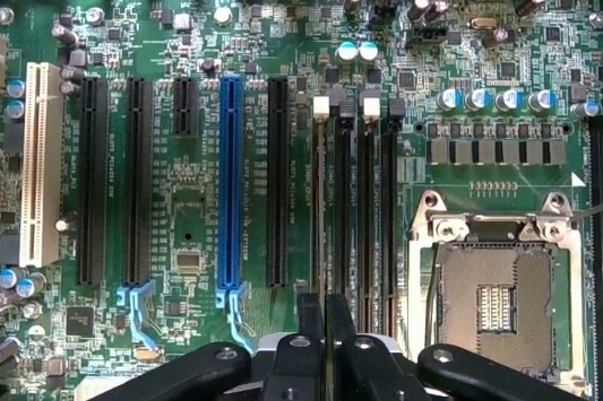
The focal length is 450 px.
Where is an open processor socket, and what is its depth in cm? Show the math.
Pixel: (498, 298)
Edge pixels: (407, 293), (582, 293)
Apparent size = 582 − 407 = 175 px
Real size ≈ 7.8 cm
Distance = focal length × real size ÷ apparent size = 450 × 7.8 ÷ 175 = 20.1 cm
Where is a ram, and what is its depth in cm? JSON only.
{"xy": [320, 202], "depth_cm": 19.6}
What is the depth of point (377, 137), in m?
0.198
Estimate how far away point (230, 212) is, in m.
0.192
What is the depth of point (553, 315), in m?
0.194
